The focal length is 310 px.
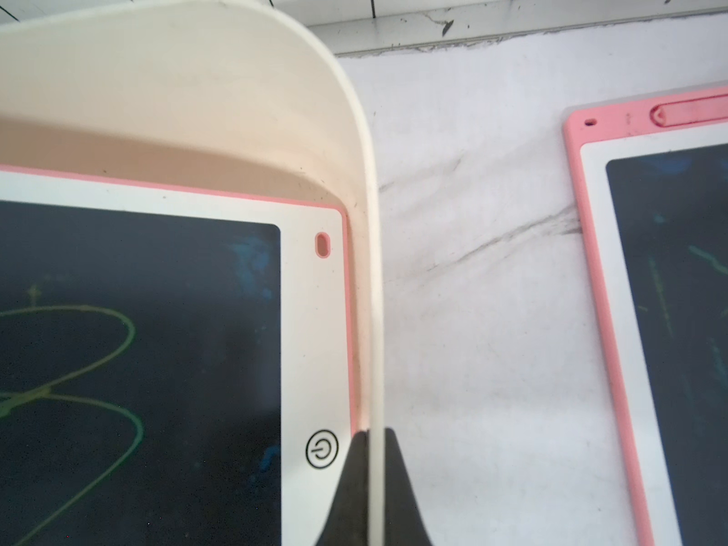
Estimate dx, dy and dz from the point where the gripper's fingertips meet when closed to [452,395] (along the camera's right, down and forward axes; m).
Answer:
(0.033, -0.004, 0.029)

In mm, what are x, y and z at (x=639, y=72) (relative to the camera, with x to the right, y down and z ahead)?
(120, -81, 128)

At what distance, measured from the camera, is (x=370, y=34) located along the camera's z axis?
164 mm

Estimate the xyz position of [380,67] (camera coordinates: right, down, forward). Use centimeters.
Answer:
(0.8, -9.4, 15.0)

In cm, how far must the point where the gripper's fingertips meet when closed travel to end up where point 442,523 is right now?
5.4

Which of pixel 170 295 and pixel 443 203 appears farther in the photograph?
pixel 443 203

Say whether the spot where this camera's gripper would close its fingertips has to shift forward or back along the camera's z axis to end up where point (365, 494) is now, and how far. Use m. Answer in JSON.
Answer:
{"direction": "back", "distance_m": 0.027}

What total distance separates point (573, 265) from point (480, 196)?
0.151 ft

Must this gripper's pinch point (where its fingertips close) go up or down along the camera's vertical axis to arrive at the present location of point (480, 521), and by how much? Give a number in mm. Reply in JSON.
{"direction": "down", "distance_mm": 38}

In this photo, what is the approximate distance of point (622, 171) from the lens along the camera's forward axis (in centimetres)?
12.0

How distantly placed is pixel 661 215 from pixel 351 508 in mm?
146

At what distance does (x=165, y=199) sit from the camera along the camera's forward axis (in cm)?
10.5

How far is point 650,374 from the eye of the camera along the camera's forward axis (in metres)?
0.110

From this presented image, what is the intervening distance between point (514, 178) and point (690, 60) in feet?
0.287

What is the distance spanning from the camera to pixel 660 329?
11.1 cm

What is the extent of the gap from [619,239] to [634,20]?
9.9cm

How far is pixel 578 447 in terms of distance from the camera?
11.4cm

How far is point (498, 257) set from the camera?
12.8 cm

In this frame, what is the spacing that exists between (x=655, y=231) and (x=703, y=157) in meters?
0.034

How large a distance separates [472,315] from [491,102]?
3.58 inches

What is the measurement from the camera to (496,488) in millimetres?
117

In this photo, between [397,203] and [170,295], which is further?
[397,203]

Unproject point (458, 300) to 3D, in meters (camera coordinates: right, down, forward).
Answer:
(0.040, 0.011, 0.128)

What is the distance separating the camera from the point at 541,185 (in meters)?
0.129
